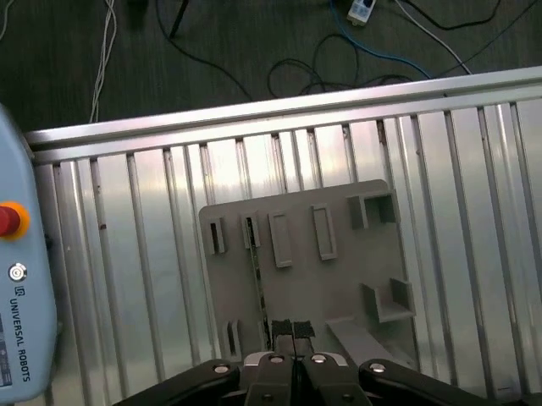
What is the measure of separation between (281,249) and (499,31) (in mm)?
1464

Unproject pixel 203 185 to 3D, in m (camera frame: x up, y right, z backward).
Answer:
(0.024, -0.072, -0.365)

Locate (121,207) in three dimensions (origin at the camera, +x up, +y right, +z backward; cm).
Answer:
(0.0, -16.0, -36.1)

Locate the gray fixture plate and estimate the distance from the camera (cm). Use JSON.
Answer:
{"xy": [339, 278], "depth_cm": 35.9}

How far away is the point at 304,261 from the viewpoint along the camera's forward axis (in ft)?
1.17

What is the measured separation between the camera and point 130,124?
14.18 inches

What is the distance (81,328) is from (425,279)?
0.38 metres

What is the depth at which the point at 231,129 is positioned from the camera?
36.7 cm

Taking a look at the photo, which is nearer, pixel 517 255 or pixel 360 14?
pixel 517 255

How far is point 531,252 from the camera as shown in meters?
0.38

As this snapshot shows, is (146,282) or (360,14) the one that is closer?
(146,282)

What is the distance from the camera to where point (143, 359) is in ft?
1.17

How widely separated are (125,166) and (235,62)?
0.98m

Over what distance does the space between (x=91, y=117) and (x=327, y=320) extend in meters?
1.16

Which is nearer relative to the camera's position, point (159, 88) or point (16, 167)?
point (16, 167)

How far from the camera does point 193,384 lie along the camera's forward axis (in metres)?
0.10

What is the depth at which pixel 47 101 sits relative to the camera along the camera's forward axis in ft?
3.88

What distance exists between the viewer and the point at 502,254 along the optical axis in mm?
378
